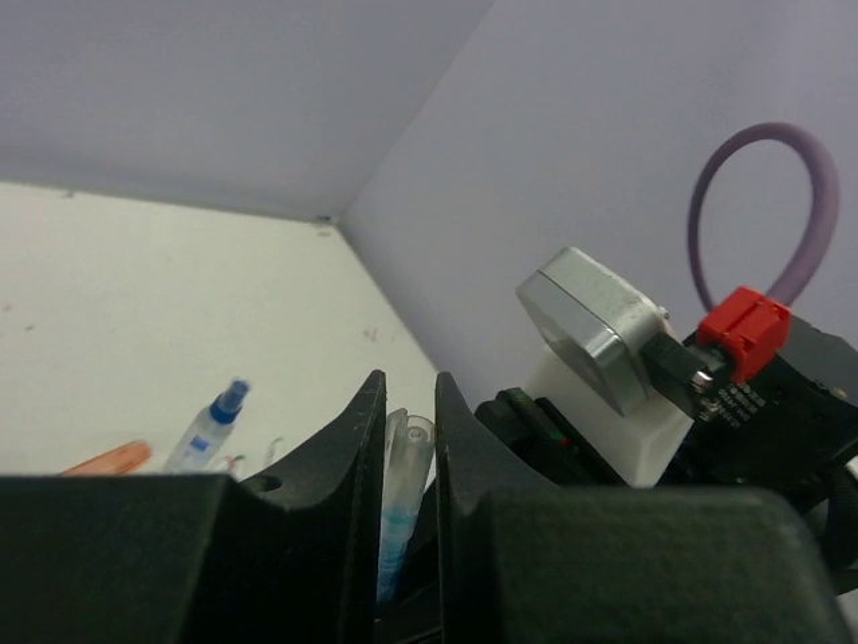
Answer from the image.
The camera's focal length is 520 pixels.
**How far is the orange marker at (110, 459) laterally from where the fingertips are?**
Maybe 262mm to the left.

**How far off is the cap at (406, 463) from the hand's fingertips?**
Around 17mm to the cap at (406, 463).

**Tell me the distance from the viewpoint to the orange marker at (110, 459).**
Maybe 429mm.

